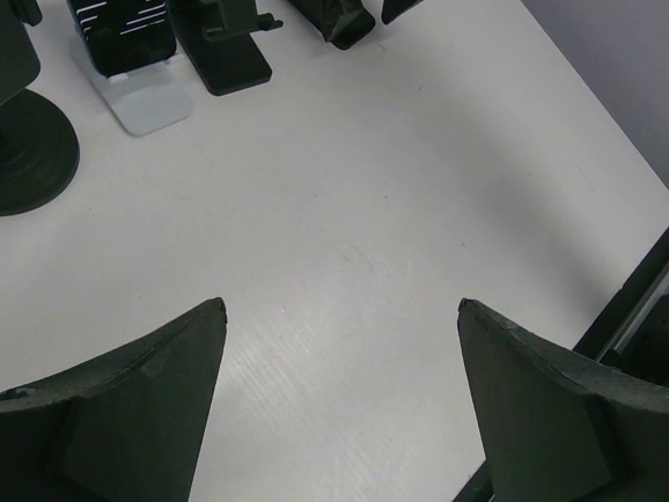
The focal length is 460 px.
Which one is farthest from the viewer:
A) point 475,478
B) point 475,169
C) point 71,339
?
point 475,169

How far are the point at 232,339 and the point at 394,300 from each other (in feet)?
0.521

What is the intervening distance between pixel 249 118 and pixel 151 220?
14.2cm

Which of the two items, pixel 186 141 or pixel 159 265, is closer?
pixel 159 265

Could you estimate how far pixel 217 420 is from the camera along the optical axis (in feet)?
1.167

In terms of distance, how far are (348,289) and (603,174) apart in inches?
16.93

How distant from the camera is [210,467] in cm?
34.3

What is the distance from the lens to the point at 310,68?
498mm

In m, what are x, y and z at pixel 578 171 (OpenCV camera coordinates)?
(0.327, -0.106, 0.598)

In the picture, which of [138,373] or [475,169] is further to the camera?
[475,169]

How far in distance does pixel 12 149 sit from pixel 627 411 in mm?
422

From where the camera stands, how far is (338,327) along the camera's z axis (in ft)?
1.359

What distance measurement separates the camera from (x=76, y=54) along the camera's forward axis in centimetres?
41.1

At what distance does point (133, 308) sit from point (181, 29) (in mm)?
280

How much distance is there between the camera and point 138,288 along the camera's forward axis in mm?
367

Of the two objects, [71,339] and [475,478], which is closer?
[71,339]

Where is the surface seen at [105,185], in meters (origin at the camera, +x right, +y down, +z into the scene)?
(-0.192, -0.055, 0.384)

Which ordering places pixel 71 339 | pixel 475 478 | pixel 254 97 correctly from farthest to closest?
pixel 254 97
pixel 475 478
pixel 71 339

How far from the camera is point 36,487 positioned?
6.2cm

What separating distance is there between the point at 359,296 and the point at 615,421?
37.0 cm

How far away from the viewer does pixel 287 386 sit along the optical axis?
1.253 ft

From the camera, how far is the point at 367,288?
436mm

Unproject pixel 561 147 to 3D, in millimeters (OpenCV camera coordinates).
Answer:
(306, -139, 602)
